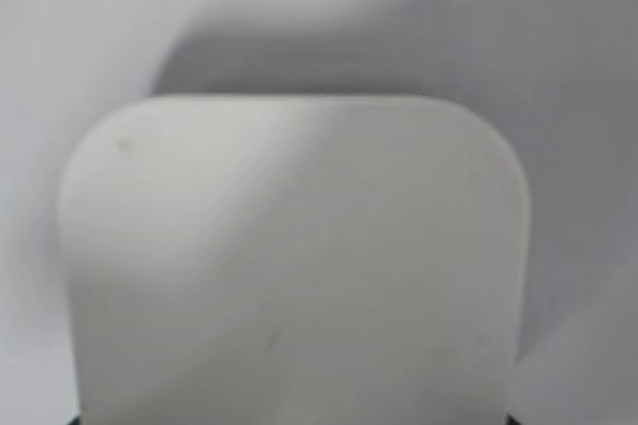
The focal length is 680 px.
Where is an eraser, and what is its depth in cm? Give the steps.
Position in the image: (293, 318)
Endpoints: (78, 378), (508, 378)
Span in the image = 508 − 78 = 430 px
True span ≈ 6.1 cm
Depth = focal length × true span ÷ span in the image = 680 × 6.1 ÷ 430 = 9.6 cm
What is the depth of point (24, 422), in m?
0.159
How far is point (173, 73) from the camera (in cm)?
12.2
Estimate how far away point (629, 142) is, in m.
0.116
